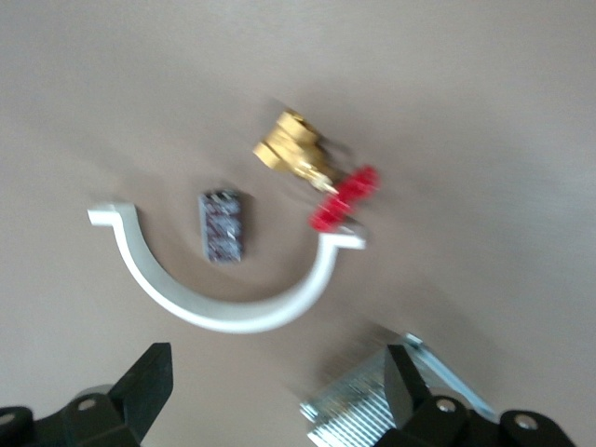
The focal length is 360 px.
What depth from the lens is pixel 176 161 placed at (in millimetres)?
261

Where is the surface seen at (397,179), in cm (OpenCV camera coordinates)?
(6.5, -3.2, 24.3)

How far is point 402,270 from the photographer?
26.8cm

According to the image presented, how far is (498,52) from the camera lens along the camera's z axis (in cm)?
20.7

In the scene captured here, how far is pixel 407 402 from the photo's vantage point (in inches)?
4.63

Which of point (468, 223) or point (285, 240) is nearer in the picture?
point (468, 223)

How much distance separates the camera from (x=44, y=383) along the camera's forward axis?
375 millimetres

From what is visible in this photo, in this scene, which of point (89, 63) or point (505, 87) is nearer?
point (505, 87)

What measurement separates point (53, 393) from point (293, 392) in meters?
0.261

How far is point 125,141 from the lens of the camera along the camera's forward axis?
261 mm

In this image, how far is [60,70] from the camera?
0.247 metres

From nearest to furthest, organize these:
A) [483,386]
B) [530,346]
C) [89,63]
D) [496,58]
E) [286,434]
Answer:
[496,58] → [89,63] → [530,346] → [483,386] → [286,434]

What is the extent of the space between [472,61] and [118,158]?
0.812 ft

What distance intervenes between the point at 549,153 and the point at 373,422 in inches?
9.04

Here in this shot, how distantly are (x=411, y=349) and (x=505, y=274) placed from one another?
0.091 meters

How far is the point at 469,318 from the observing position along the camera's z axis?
0.275m

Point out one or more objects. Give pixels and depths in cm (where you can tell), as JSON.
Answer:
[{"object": "red-handled valve", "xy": [312, 171], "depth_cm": 22.4}, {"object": "dark chip", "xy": [222, 226], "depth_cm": 24.8}, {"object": "white half-ring", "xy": [224, 312]}]

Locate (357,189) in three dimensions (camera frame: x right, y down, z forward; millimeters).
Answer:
(32, -22, 209)
